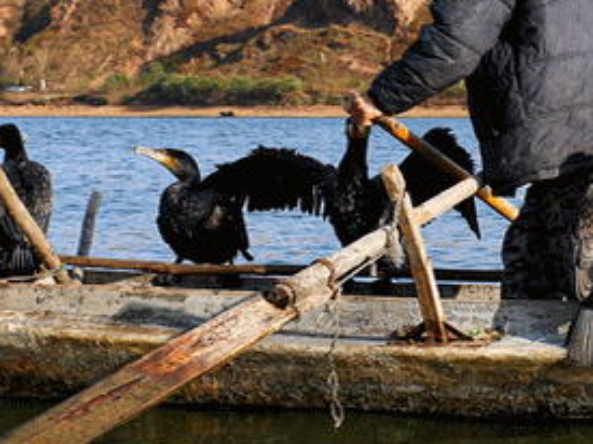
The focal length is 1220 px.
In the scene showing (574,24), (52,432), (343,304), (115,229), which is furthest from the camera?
(115,229)

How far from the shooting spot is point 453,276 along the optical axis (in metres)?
8.05

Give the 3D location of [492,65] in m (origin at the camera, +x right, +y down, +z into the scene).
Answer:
(0.96, -0.77, 5.98)

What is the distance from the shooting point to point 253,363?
22.4 feet

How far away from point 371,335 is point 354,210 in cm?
113

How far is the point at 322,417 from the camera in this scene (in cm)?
705

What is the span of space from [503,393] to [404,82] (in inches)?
71.4

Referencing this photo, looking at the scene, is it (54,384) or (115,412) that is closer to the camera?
(115,412)

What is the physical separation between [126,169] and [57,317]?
2615cm

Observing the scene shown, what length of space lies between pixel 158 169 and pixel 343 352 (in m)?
26.4

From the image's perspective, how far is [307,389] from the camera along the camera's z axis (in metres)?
6.85

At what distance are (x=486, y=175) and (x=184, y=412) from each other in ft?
7.90

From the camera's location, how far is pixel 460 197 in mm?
6250

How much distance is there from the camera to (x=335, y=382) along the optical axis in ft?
21.8

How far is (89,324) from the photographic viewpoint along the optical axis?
23.2ft

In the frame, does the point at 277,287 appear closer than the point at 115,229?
Yes

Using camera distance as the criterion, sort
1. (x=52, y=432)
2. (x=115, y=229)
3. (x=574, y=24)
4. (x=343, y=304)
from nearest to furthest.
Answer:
(x=52, y=432) → (x=574, y=24) → (x=343, y=304) → (x=115, y=229)

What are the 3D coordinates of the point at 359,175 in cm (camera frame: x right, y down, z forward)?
(39, -29, 769)

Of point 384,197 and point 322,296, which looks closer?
point 322,296

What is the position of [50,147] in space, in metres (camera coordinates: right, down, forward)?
(-9.59, -2.90, 47.19)

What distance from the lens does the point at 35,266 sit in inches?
317

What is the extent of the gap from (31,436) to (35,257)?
10.5 feet

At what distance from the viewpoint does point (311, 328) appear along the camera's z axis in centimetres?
690
